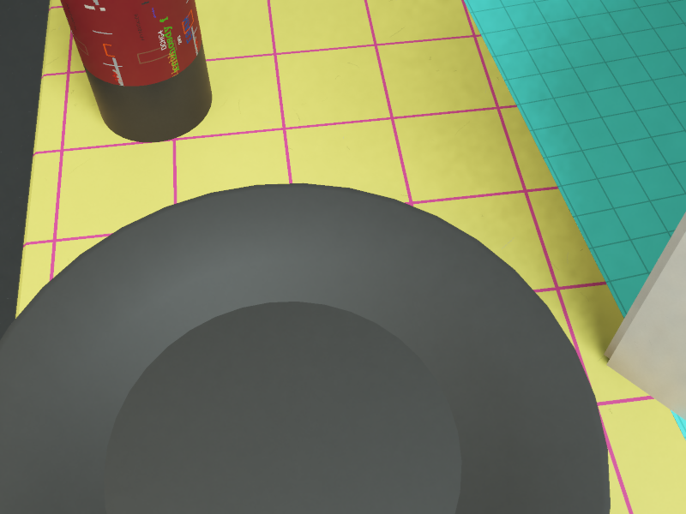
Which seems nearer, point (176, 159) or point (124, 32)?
point (124, 32)

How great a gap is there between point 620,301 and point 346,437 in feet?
0.46

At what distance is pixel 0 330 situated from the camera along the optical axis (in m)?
1.14

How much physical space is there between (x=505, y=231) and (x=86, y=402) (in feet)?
0.67

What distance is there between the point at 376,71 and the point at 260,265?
0.481 feet

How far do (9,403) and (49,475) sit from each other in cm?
3.3

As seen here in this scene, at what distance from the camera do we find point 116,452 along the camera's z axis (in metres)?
0.32

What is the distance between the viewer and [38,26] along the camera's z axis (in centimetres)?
150.2

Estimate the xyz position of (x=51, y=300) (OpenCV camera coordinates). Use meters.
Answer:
(-0.123, 0.018, 0.342)

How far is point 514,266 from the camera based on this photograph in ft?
1.24

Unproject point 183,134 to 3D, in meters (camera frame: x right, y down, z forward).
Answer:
(-0.083, -0.064, 0.424)

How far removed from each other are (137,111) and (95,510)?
0.19 meters

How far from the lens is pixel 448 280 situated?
355 millimetres

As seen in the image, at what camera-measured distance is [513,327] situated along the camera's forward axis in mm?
339

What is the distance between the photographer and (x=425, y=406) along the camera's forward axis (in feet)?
1.10

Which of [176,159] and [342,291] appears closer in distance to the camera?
[342,291]

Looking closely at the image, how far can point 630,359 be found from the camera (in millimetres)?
334

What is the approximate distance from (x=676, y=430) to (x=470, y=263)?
0.11 m

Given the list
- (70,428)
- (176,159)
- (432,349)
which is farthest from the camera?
(176,159)

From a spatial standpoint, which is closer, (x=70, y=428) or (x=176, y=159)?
(x=70, y=428)

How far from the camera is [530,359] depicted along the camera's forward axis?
1.087 feet

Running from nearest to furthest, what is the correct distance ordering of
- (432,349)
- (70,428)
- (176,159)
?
1. (70,428)
2. (432,349)
3. (176,159)

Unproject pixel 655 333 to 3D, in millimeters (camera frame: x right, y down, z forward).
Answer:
(120, 30, 312)
